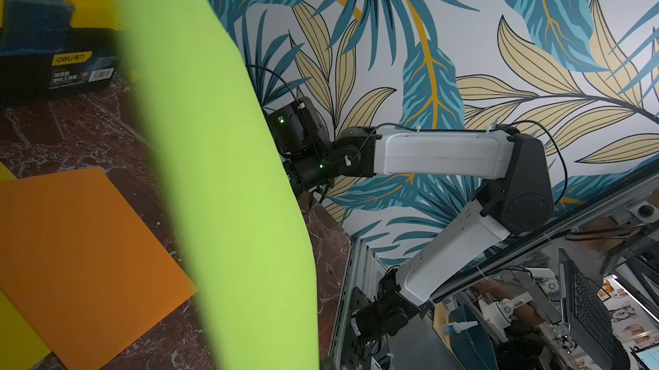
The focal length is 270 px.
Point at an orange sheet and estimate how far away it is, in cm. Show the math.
Location: (53, 232)
Opposite edges: (9, 181), (140, 335)
Size in the image = √((140 − 9)² + (335 − 181)²) = 202 px
Physical size ≈ 21.1 cm
Depth = focal length × physical size ÷ size in the image = 270 × 21.1 ÷ 202 = 28.2 cm
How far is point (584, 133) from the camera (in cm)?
61.6
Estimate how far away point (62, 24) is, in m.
0.285
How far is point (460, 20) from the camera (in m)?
0.585
